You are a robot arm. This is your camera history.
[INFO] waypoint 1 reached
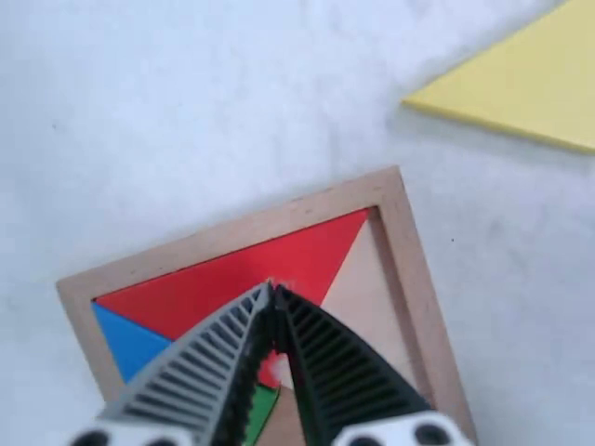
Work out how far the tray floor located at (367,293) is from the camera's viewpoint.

About 5.6 inches.

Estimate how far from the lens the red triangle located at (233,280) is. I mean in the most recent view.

About 5.4 inches.

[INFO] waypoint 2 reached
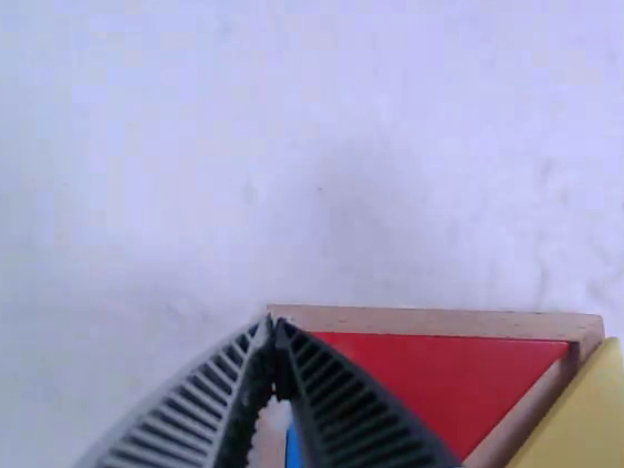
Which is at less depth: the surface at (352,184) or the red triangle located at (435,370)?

The red triangle located at (435,370).

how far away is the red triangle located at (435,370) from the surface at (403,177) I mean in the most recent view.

About 2.9 inches.

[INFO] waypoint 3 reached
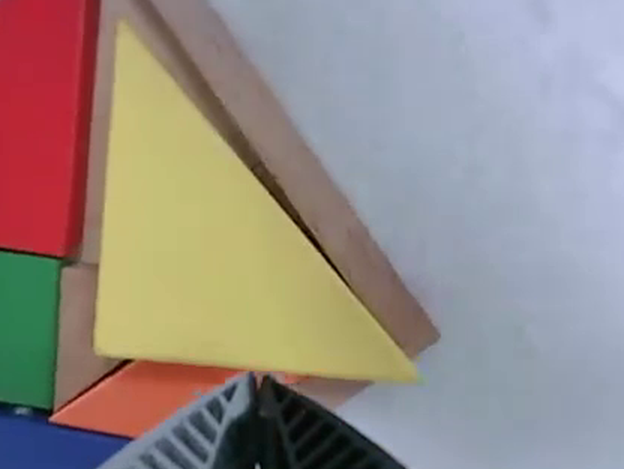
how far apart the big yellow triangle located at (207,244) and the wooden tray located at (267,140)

About 1.0 inches.

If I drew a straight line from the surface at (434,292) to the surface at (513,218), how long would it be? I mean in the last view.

About 0.9 inches.

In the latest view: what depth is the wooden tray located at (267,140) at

About 5.8 inches.

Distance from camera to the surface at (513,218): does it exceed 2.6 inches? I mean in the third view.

Yes.

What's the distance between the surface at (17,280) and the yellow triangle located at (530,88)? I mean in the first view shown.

About 7.0 inches.

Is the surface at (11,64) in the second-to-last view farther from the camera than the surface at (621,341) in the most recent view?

Yes.

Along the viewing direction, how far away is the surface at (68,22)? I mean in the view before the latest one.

About 8.7 inches.

